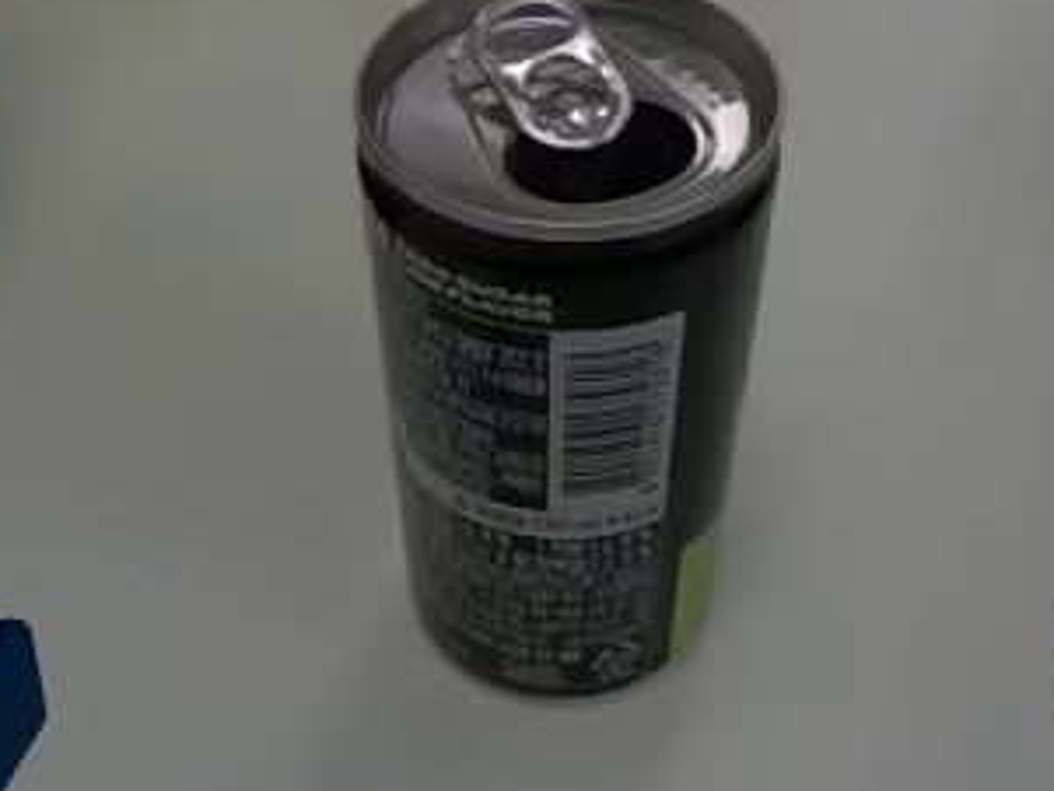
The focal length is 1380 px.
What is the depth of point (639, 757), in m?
0.217
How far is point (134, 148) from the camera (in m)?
0.325
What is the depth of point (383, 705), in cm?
22.4
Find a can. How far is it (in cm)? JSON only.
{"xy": [565, 327], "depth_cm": 16.1}
